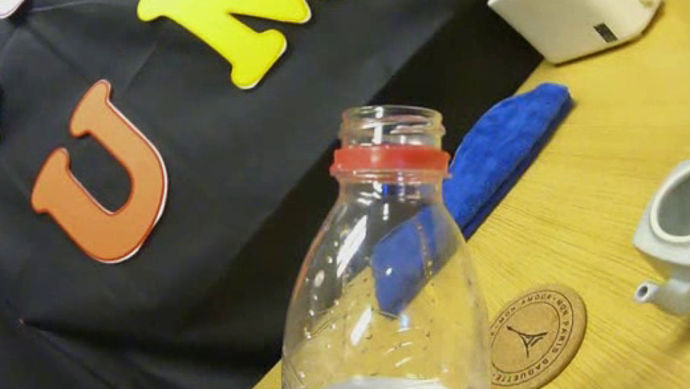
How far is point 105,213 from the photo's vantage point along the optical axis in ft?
2.002

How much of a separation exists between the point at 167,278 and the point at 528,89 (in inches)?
25.19

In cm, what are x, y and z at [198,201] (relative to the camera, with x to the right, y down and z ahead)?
(-21.7, 0.9, 60.0)

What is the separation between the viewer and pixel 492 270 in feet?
1.130

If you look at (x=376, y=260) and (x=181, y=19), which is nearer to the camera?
(x=376, y=260)

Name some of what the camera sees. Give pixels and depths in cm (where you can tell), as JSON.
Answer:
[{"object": "round coaster", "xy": [535, 340], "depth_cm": 22.7}, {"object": "clear water bottle", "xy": [385, 347]}, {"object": "blue cloth", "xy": [508, 141], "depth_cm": 45.5}]

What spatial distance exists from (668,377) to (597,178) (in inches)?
8.58

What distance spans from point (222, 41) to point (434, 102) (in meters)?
0.324

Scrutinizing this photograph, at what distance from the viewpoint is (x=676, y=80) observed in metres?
0.297

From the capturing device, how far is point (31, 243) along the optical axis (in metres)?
0.622

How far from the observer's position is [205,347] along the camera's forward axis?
65.4cm

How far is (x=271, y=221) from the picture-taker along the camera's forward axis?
60.1 cm

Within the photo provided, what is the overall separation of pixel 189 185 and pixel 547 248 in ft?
1.617

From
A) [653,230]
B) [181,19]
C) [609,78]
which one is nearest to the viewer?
[653,230]

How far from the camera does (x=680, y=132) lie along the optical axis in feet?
0.822

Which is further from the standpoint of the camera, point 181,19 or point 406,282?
point 181,19

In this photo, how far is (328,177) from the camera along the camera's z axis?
0.592 m

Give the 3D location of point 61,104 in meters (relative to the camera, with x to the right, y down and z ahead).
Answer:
(-0.487, -0.182, 0.594)
